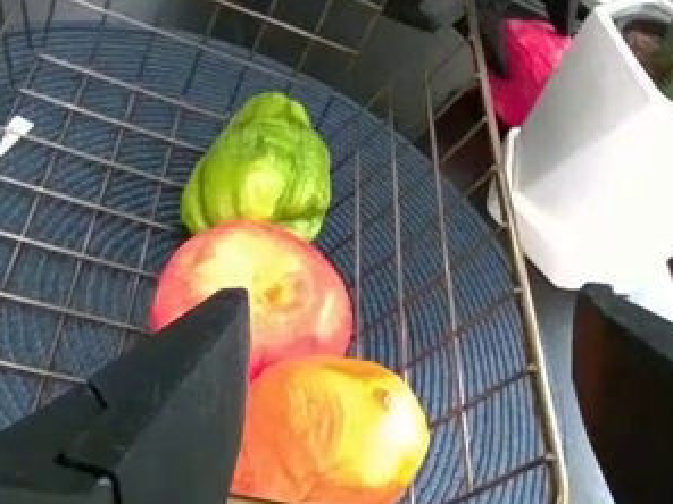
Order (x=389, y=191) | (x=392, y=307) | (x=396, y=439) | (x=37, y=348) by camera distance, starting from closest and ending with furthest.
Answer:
(x=396, y=439)
(x=37, y=348)
(x=392, y=307)
(x=389, y=191)

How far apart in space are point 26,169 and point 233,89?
13.4 centimetres

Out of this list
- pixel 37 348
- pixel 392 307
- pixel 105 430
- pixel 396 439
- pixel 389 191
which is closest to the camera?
pixel 105 430

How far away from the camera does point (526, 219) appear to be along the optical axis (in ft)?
1.464

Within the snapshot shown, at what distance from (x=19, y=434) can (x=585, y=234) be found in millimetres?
399

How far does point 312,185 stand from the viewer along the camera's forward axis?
322 mm

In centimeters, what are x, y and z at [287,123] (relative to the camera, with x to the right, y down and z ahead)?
(-2.3, -6.0, 34.2)

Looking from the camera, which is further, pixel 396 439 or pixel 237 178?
pixel 237 178

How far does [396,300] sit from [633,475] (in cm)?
29.6

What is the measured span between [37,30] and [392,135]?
0.701 feet

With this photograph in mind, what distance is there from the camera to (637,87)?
35.8 cm

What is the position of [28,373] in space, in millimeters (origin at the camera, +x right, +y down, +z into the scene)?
(-116, 45, 284)

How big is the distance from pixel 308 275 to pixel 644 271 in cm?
26.2

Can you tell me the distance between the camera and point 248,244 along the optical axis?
274mm

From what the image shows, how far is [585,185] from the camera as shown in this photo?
1.333 ft

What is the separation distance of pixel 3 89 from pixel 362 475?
26.4 cm

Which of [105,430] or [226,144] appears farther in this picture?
[226,144]

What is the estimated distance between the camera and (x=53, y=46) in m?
0.389

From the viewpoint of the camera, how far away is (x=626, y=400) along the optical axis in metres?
0.088

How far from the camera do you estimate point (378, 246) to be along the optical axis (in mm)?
402

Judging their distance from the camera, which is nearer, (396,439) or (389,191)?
(396,439)

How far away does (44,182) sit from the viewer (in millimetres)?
337

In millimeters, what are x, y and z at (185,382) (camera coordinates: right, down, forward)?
(-15, 13, 77)
